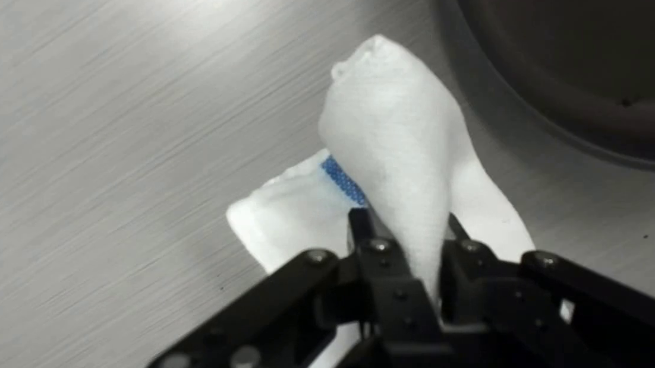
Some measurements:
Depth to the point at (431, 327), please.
9 centimeters

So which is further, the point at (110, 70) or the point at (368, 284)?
the point at (110, 70)

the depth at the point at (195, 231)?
31 centimeters

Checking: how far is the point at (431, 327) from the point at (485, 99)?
24 centimeters

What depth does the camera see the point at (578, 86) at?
26 centimeters

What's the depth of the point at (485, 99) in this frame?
29 centimeters

